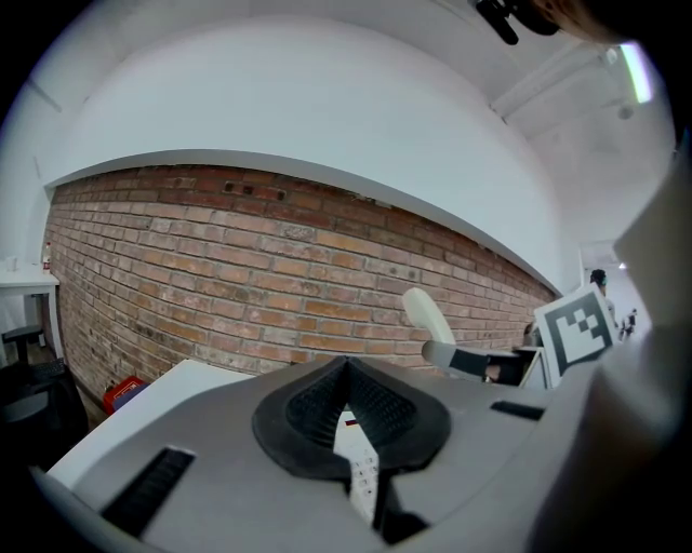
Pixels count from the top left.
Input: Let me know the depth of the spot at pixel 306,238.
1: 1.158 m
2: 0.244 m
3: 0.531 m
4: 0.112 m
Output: 3
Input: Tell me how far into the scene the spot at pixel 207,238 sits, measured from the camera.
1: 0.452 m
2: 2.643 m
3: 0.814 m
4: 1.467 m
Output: 1
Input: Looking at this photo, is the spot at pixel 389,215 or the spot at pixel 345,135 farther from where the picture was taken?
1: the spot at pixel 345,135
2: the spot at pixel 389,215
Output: 2
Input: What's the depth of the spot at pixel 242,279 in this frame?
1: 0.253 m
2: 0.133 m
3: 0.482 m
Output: 3
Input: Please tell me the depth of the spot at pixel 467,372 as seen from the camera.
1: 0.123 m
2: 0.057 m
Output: 1
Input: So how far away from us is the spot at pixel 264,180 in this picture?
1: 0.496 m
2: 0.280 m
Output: 1
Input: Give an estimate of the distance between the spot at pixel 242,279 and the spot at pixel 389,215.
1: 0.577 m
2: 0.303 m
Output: 1
